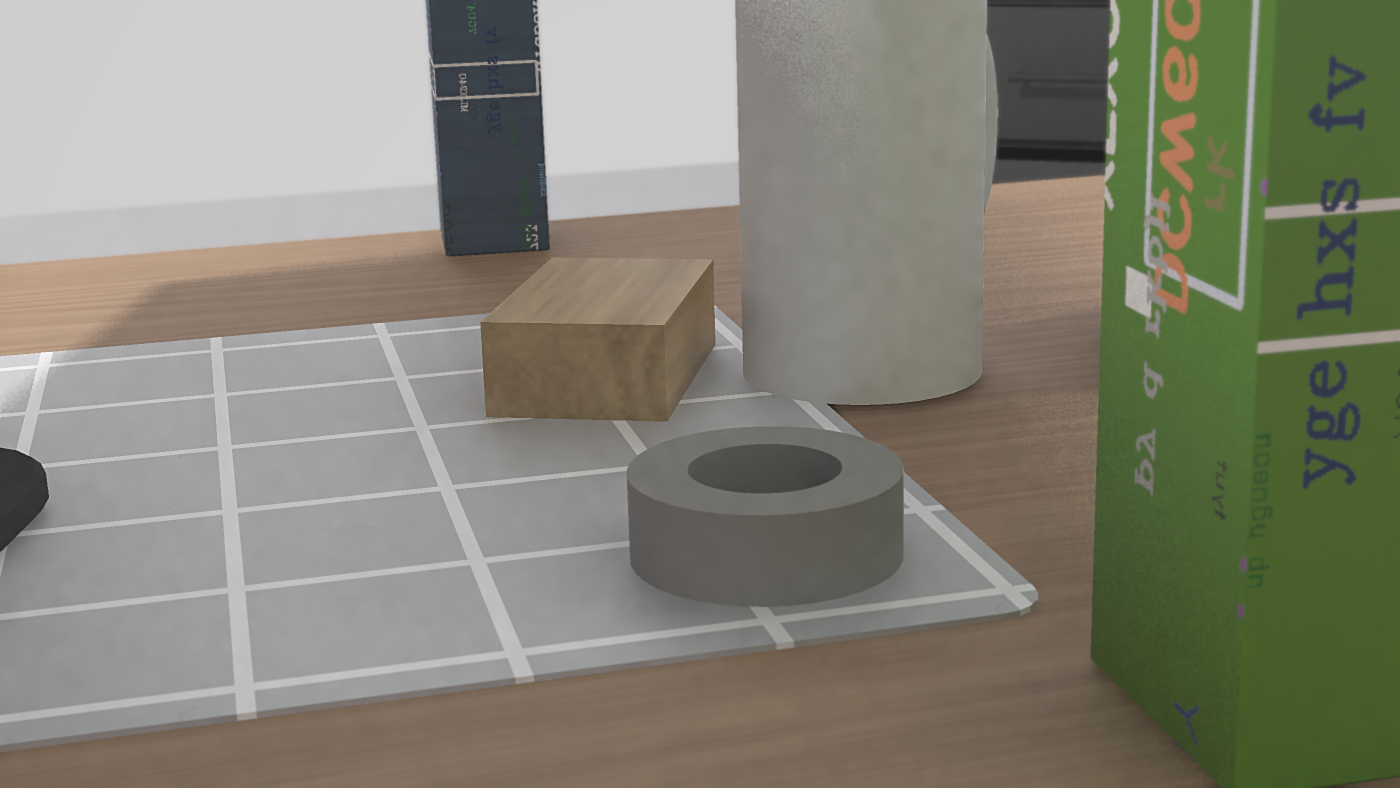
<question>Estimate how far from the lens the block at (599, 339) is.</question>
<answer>19.7 in</answer>
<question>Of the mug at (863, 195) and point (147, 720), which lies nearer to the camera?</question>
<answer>point (147, 720)</answer>
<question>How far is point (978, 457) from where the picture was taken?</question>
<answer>18.6 in</answer>
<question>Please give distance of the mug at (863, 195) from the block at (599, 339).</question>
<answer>3.0 in</answer>
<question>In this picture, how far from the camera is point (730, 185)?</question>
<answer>195.9 in</answer>
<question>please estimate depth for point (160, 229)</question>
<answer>182.4 in</answer>
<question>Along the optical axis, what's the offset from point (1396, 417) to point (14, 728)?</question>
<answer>1.9 in</answer>
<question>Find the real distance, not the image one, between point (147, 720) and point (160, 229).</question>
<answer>176.1 in</answer>
